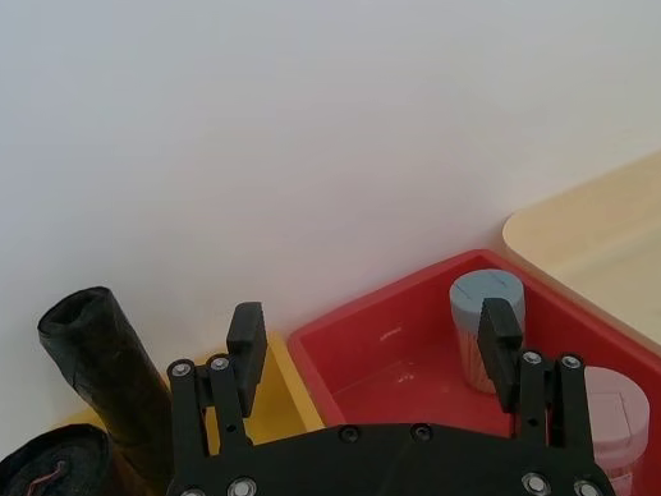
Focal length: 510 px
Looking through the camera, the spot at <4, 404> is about 34 cm away.
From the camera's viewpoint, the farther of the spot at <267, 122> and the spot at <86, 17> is the spot at <267, 122>.
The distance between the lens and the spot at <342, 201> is 38 cm.
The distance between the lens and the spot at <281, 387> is 37 cm.
